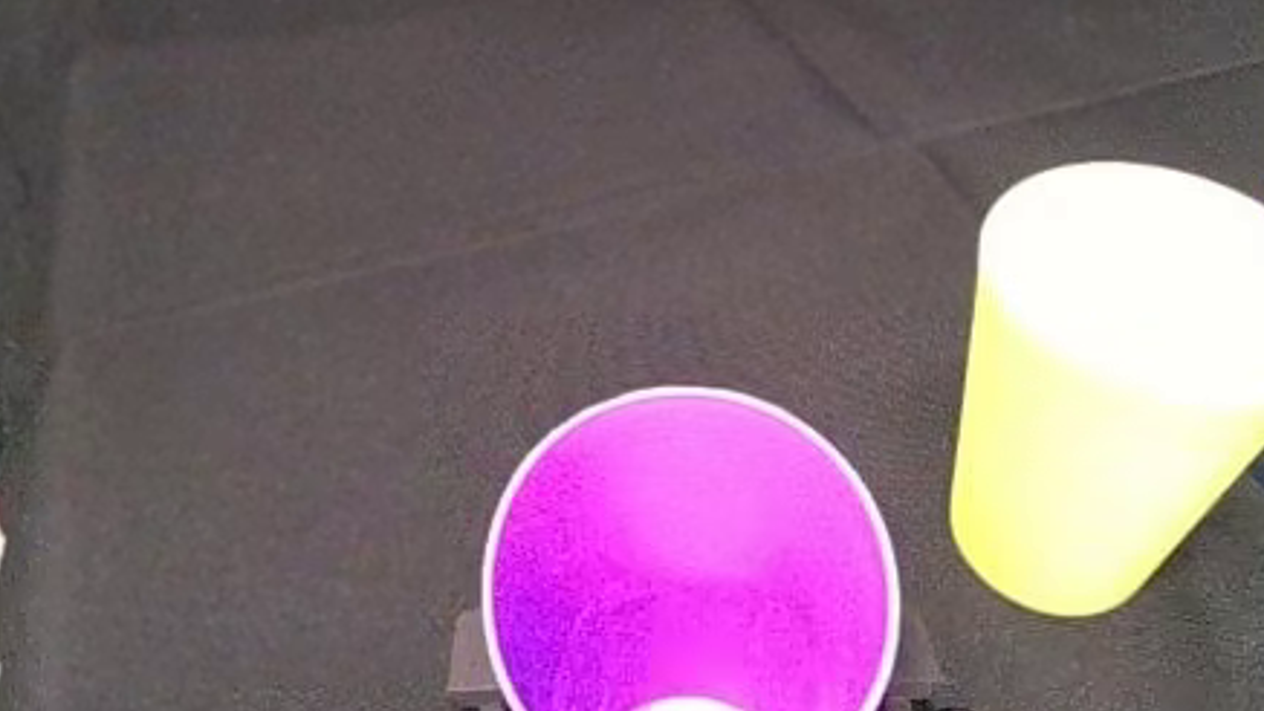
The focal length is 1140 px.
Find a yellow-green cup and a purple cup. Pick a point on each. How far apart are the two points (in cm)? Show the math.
Yellow-green cup: pixel (1161, 322), depth ~ 20.7 cm
Purple cup: pixel (692, 582), depth ~ 18.8 cm
Difference across the image ~ 9.7 cm
Depth difference = 20.7 - 18.8 = 1.9 cm
Total distance = sqrt(difference across the image**2 + depth difference**2) = sqrt(9.7**2 + 1.9**2) = 9.9 cm
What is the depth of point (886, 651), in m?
0.152
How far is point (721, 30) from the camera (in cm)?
42.1
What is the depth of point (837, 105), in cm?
38.6
